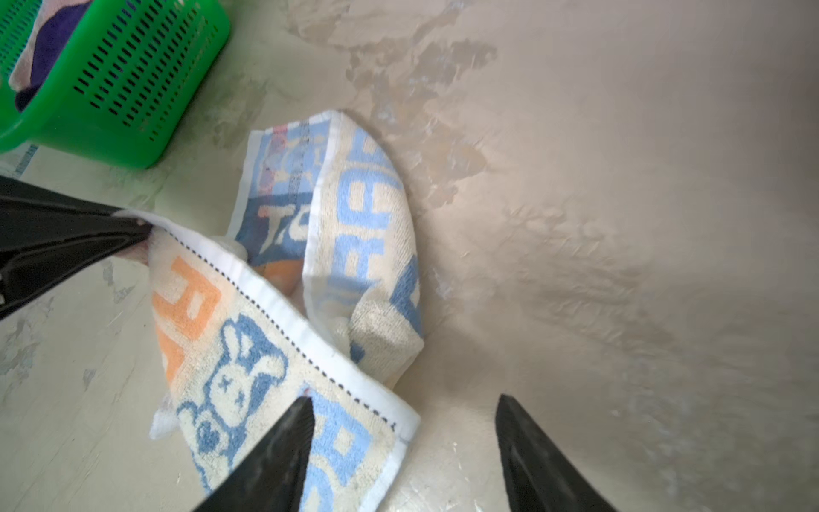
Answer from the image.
Query: What side-to-side motion aligns the claw with the green basket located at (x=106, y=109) (inches)? Round it. Return JSON. Positive means right.
Result: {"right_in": -10}
Query: what is distance of the green basket to the camera
Use inches. Round it. Return JSON.
Result: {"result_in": 10}
Query: From what the wrist cam shows, up or down to be dead-on the green basket? Return JSON.
Result: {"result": "up"}
